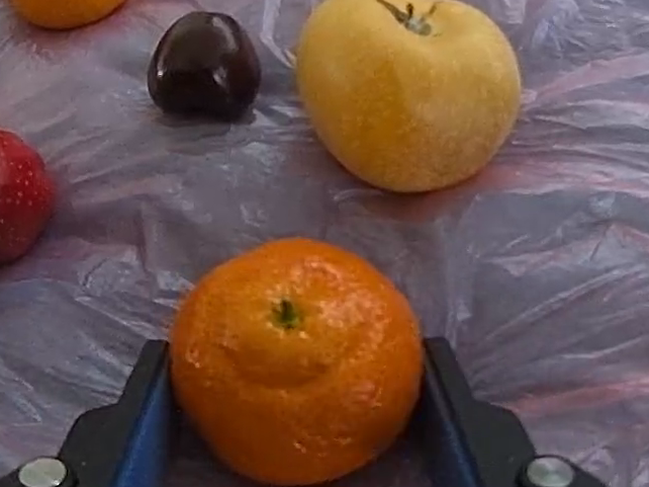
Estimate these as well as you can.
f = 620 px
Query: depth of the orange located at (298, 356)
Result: Relative to the camera, the orange located at (298, 356) sits at a depth of 9.3 cm.
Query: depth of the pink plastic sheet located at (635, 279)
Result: Relative to the camera, the pink plastic sheet located at (635, 279) sits at a depth of 12.0 cm.
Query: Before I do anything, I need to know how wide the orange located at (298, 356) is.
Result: The width across the orange located at (298, 356) works out to 4.2 cm.
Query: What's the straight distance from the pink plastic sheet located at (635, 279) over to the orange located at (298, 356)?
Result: The segment joining the pink plastic sheet located at (635, 279) and the orange located at (298, 356) has a length of 7.8 cm.
